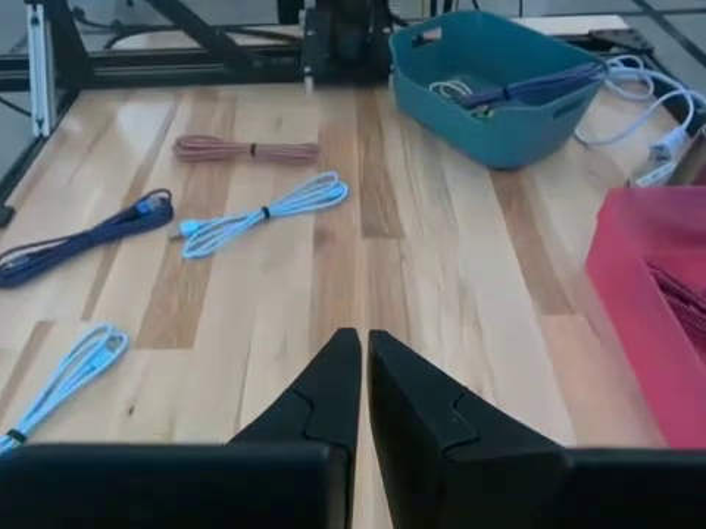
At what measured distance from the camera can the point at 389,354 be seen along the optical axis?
3.56 inches

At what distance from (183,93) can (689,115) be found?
580 mm

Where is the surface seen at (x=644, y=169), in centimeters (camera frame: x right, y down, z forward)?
(28.5, -9.3, 48.9)

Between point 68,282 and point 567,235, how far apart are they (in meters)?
0.439

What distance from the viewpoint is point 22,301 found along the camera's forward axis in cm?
38.1

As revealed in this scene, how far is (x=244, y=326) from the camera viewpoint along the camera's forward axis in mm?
370

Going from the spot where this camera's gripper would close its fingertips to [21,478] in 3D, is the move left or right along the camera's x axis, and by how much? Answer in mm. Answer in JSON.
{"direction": "left", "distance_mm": 27}

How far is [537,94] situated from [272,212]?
0.297m

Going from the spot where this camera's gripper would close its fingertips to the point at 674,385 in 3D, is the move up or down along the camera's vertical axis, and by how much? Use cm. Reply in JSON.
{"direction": "down", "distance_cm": 5.4}

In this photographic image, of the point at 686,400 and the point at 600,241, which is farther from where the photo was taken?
the point at 600,241

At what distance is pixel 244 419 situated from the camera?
1.050 feet

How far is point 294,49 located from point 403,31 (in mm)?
172

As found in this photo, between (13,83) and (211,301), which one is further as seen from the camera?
(13,83)

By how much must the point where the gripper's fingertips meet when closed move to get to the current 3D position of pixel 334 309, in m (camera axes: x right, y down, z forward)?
(-0.018, 0.017, 0.273)

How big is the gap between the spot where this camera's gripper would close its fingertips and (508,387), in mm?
262

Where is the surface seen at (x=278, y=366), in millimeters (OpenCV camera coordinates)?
(-55, 75, 347)

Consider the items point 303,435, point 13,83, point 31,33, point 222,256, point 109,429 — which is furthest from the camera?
point 13,83

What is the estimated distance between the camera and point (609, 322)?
37.8cm

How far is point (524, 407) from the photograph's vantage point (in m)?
0.331

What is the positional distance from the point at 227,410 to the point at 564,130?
0.414m

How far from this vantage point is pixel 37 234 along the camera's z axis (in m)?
0.435

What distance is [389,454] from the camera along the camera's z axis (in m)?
0.084

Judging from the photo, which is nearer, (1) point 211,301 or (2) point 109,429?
(2) point 109,429

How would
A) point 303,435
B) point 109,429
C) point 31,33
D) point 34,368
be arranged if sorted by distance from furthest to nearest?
1. point 31,33
2. point 34,368
3. point 109,429
4. point 303,435

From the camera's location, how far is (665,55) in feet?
8.554

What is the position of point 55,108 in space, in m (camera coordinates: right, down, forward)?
(-0.365, -0.192, 0.560)

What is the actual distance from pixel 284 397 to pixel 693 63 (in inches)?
125.43
